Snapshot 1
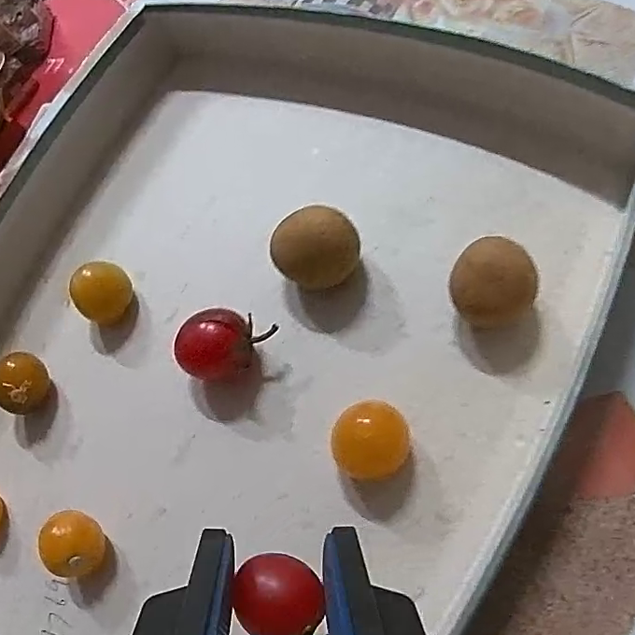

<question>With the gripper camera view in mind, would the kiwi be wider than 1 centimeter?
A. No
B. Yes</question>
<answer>B.</answer>
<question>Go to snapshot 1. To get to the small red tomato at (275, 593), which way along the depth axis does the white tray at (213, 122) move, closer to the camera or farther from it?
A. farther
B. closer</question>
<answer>B.</answer>
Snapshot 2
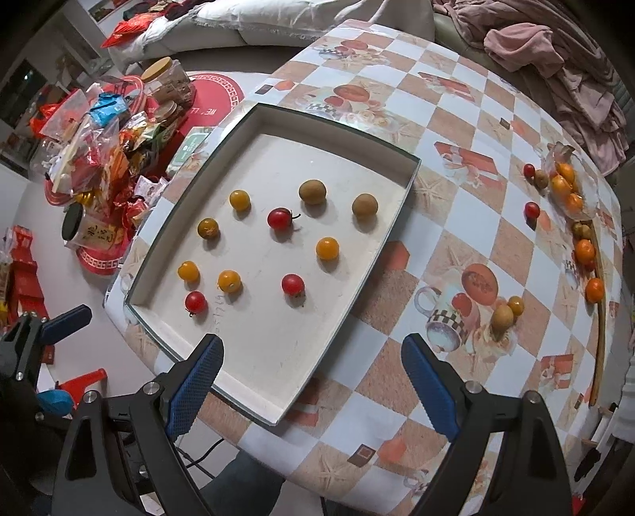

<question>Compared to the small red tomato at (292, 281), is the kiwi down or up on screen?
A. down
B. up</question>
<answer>B.</answer>
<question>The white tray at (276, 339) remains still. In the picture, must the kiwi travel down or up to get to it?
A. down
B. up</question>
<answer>A.</answer>
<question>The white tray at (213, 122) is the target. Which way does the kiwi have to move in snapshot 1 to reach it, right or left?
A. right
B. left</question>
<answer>B.</answer>
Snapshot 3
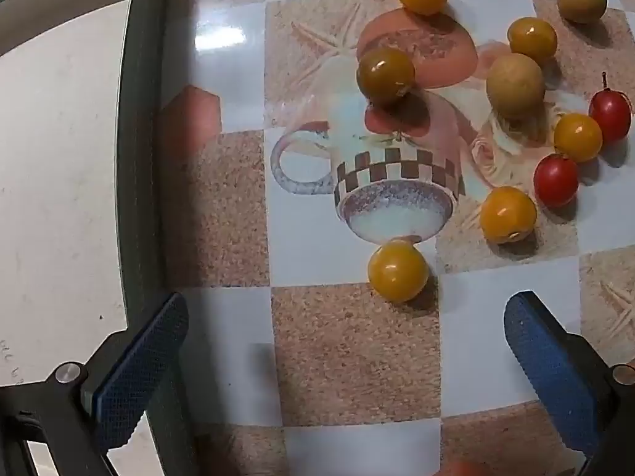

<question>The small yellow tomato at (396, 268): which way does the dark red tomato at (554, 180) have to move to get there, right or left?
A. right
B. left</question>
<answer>B.</answer>
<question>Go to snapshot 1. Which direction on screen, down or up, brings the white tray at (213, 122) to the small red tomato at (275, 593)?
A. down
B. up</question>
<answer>A.</answer>
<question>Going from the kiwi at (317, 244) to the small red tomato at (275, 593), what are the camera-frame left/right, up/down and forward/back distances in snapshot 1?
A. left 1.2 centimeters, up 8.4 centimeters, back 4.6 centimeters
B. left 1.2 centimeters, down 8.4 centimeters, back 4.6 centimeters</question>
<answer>B.</answer>
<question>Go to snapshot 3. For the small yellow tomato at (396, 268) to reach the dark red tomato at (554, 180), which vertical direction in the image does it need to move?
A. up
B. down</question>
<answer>A.</answer>
